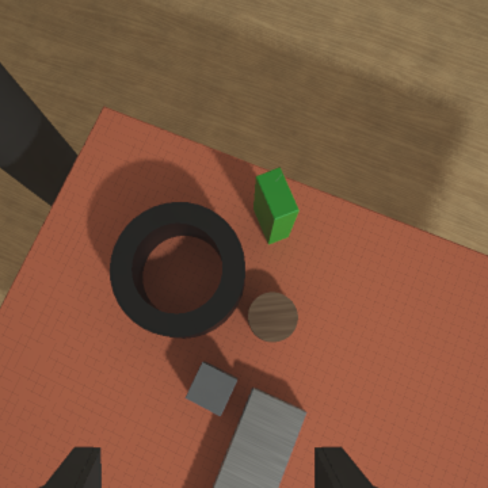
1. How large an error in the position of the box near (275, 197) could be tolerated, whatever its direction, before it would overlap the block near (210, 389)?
11.9 cm
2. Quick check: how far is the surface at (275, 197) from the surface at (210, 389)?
16.4 cm
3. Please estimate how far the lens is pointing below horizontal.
78 degrees
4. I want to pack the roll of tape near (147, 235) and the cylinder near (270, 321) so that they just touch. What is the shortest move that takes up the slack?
1.1 cm
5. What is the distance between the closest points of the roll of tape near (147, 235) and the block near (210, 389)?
2.2 cm
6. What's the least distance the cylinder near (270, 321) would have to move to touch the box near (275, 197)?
4.6 cm
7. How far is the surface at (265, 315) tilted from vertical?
90 degrees
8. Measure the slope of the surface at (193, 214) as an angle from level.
0 degrees
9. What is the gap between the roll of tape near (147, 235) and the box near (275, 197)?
2.6 cm
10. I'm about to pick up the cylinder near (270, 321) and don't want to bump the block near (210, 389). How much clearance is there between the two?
3.9 cm
